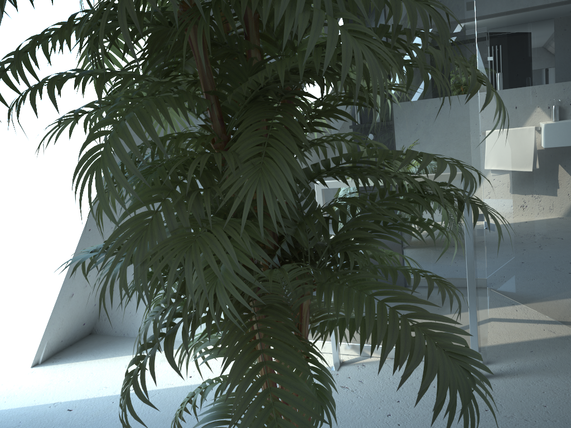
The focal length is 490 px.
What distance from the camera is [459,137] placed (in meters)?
1.99

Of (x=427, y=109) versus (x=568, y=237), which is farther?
(x=568, y=237)

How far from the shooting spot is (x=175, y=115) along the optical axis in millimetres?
1315

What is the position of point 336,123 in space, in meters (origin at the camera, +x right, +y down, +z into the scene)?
(0.22, -0.40, 2.18)

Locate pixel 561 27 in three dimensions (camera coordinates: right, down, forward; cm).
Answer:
(122, -83, 219)

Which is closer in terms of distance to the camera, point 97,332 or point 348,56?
point 348,56

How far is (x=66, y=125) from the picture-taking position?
101cm

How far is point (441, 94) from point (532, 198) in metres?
0.93

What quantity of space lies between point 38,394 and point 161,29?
2.07 meters

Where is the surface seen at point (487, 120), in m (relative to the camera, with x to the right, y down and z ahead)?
(1.15, -0.53, 2.80)

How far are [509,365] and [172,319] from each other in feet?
5.45

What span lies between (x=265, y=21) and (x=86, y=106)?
45cm

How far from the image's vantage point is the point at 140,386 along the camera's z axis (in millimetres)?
2309

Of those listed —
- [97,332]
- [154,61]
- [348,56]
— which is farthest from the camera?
[97,332]

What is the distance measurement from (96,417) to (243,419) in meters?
1.55

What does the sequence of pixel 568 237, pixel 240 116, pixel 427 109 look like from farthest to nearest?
pixel 568 237
pixel 427 109
pixel 240 116

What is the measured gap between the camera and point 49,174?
7.57ft

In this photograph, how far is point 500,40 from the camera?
260 centimetres

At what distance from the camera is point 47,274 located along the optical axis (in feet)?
8.03

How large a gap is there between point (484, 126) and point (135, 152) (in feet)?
8.35

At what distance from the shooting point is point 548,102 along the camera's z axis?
233 cm

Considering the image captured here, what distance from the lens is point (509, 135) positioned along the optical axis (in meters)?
2.63
